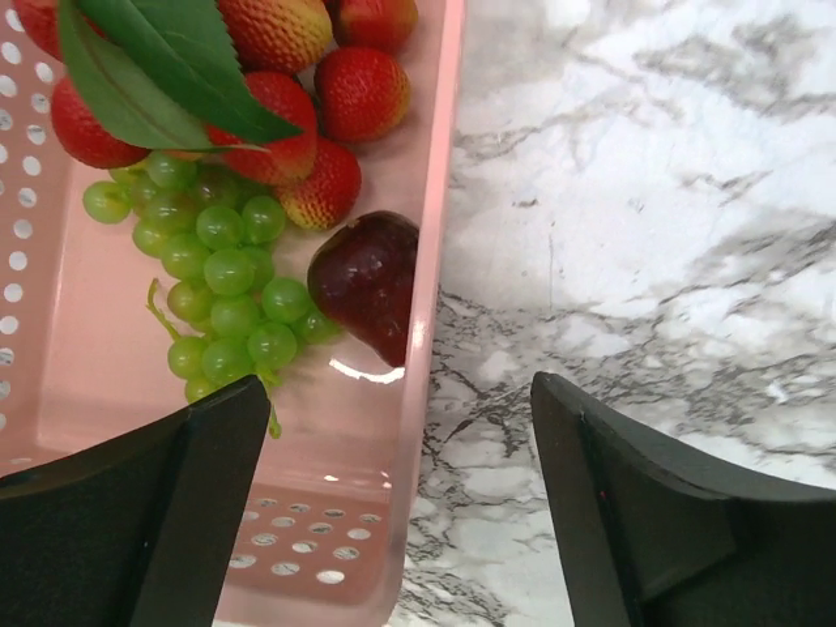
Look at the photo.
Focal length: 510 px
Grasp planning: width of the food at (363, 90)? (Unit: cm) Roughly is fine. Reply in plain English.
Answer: The food at (363, 90) is approximately 4 centimetres in width.
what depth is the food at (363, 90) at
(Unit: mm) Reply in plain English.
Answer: From the lens, the food at (363, 90) is about 197 millimetres away.
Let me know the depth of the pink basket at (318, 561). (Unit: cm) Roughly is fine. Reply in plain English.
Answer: Seen from the camera, the pink basket at (318, 561) lies at a depth of 17 centimetres.
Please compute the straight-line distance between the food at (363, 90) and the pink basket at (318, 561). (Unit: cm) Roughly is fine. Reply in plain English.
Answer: The food at (363, 90) and the pink basket at (318, 561) sit about 17 centimetres from each other.
